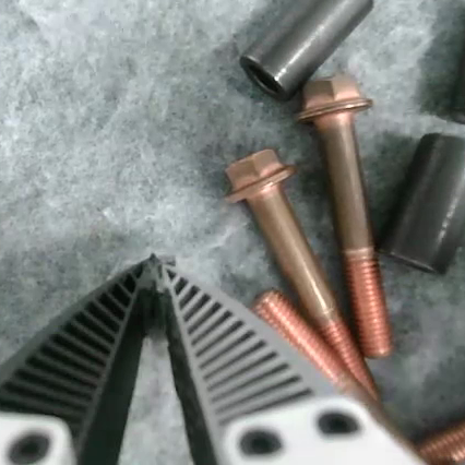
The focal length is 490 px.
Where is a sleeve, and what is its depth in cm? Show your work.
Pixel: (437, 204)
Opposite edges: (412, 265), (461, 138)
Apparent size = √((461 − 412)² + (265 − 138)²) = 136 px
Real size ≈ 3.3 cm
Depth = focal length × real size ÷ apparent size = 490 × 3.3 ÷ 136 = 11.9 cm
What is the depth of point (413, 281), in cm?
13.3
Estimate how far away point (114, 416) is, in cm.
9.4
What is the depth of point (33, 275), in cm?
14.2
